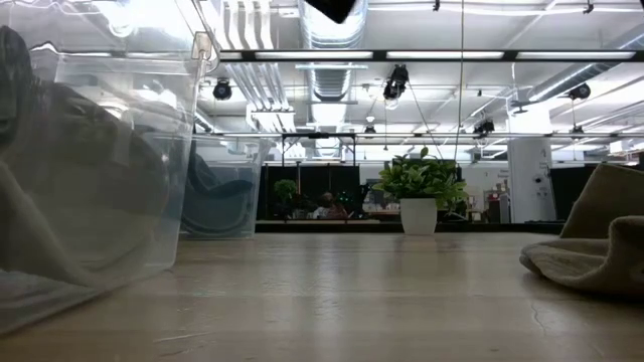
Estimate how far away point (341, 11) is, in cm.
32.7
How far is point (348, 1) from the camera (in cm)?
31.6
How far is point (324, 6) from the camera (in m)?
0.34
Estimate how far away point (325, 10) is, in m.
0.34
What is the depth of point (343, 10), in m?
0.33
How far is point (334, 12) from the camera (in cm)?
33.8
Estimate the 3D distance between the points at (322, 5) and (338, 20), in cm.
2.2
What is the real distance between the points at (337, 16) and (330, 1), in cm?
2.2
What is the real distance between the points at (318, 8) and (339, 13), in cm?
2.4
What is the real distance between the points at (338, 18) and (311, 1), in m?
0.03
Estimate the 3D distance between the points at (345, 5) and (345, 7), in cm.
0.2
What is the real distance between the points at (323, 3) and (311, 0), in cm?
1.3
